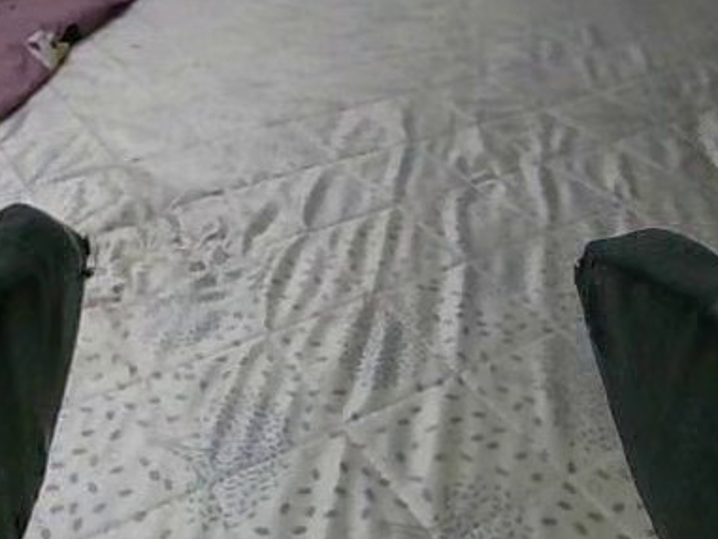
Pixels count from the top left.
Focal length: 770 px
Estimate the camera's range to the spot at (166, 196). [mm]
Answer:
705 millimetres
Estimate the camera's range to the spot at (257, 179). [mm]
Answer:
738 millimetres
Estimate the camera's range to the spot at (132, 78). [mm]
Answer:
897 millimetres
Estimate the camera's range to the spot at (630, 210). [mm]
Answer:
738 millimetres
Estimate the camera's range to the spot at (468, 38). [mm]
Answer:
1037 millimetres
